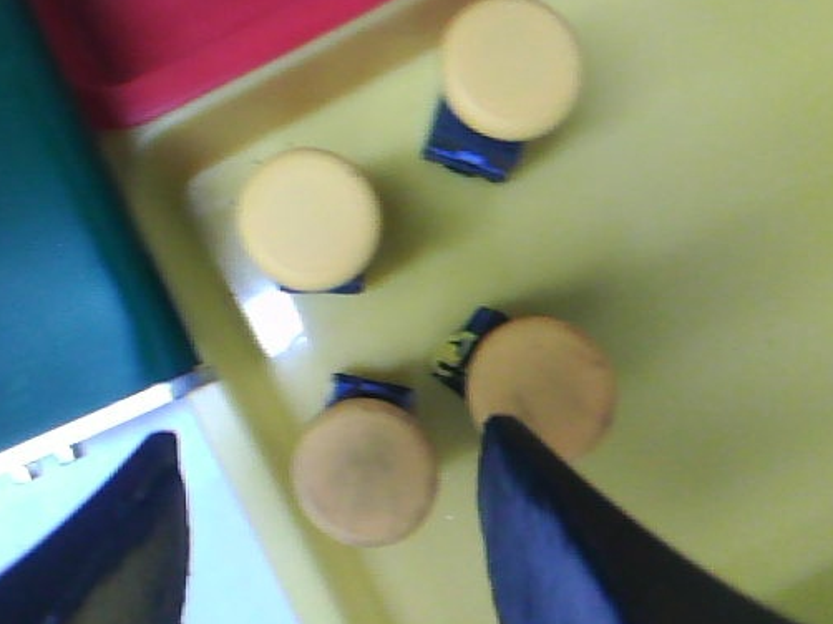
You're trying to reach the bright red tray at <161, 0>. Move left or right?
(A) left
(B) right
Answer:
A
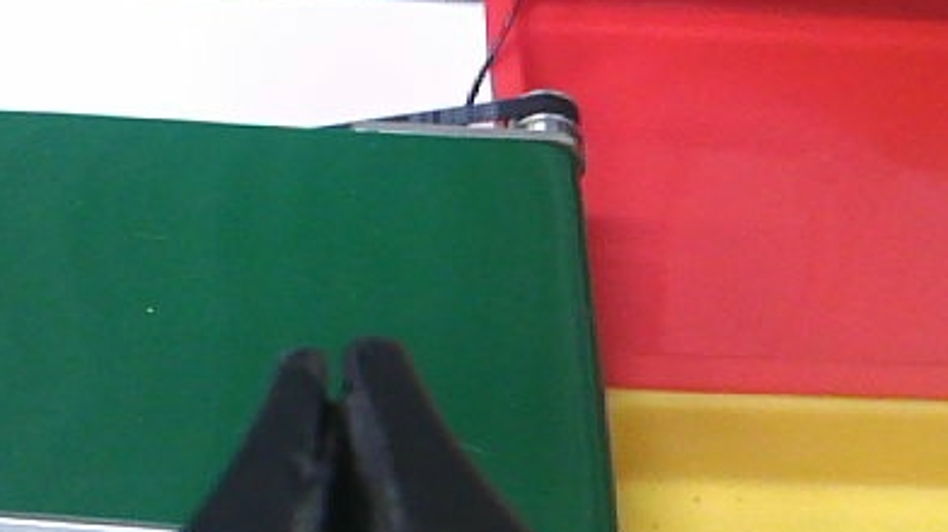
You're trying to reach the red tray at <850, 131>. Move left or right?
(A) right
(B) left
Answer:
A
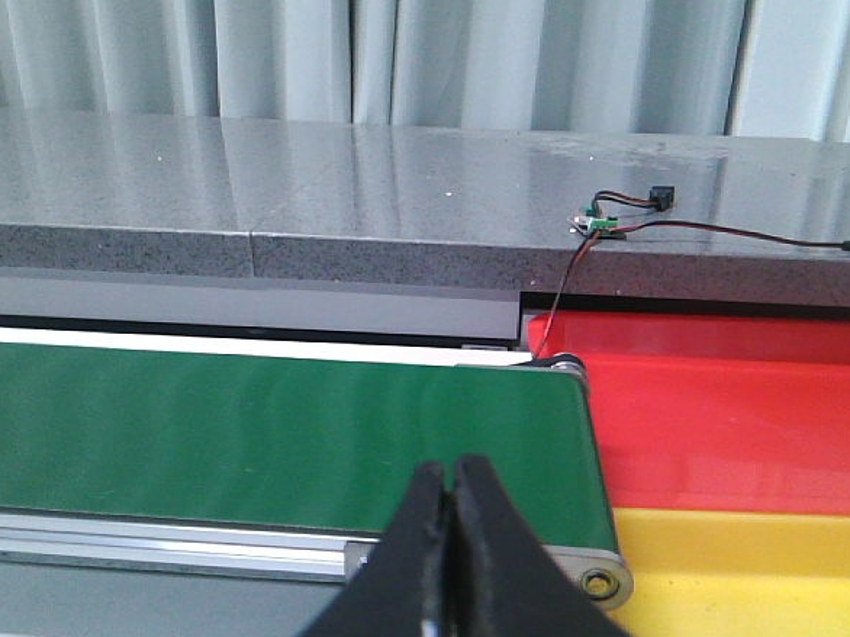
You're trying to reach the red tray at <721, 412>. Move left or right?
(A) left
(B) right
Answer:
B
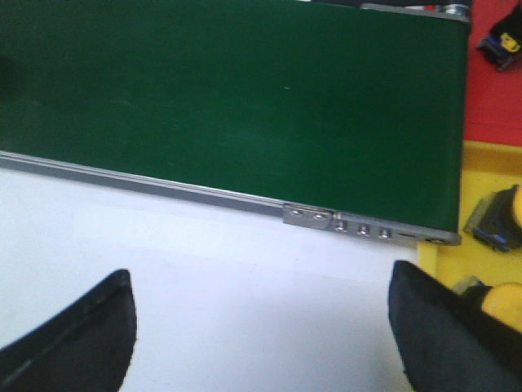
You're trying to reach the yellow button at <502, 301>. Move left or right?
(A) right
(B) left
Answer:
A
